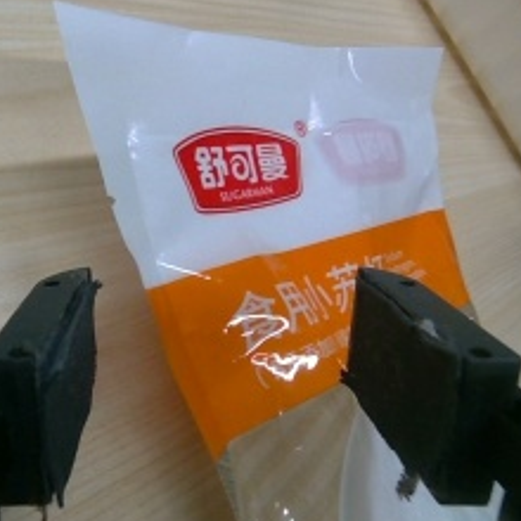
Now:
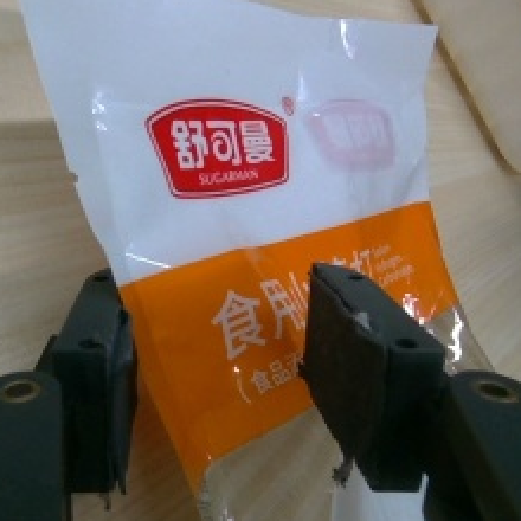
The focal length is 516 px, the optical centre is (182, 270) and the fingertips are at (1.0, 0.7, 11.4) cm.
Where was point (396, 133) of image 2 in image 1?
[406, 148]
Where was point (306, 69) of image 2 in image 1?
[318, 95]
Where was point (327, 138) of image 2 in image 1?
[338, 155]
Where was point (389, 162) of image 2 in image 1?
[400, 174]
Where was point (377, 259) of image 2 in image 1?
[389, 263]
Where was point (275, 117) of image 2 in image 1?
[288, 139]
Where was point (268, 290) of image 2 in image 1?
[282, 291]
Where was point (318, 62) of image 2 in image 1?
[328, 88]
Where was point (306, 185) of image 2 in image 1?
[319, 198]
